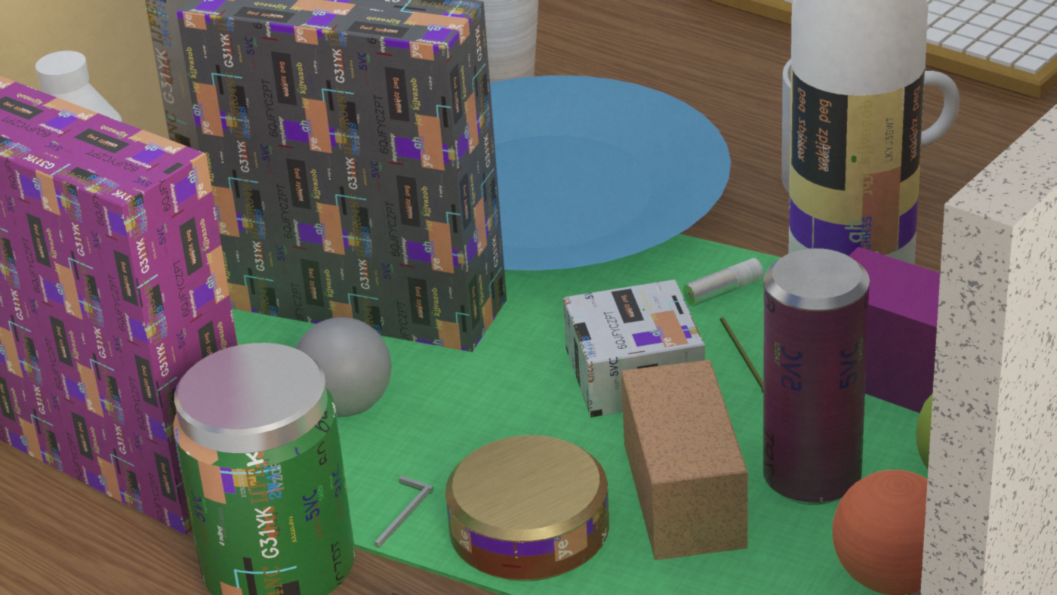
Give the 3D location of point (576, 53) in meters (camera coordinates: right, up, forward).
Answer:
(0.035, 0.179, 1.584)

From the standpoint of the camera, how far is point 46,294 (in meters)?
1.123

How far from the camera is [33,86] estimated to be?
5.474 feet

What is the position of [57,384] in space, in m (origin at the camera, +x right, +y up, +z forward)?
(-0.254, -0.047, 1.163)

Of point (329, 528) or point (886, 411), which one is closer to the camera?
point (329, 528)

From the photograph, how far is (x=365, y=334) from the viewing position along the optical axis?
121.2cm

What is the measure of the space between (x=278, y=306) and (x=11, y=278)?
0.216 meters

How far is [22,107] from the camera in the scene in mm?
1124

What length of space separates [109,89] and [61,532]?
0.640m

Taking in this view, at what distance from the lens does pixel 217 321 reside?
1.123 m

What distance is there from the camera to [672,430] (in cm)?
112.4

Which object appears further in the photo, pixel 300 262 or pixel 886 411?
pixel 300 262

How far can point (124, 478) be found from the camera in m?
1.168

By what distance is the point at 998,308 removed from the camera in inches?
22.64

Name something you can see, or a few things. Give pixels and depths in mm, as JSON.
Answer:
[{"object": "ball", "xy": [349, 362], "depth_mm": 1200}, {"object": "battery", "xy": [723, 282], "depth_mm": 1305}]

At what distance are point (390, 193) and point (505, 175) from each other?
0.697 feet

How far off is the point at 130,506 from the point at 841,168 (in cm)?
44.2

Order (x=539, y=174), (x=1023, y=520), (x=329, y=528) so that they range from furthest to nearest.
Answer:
(x=539, y=174)
(x=329, y=528)
(x=1023, y=520)
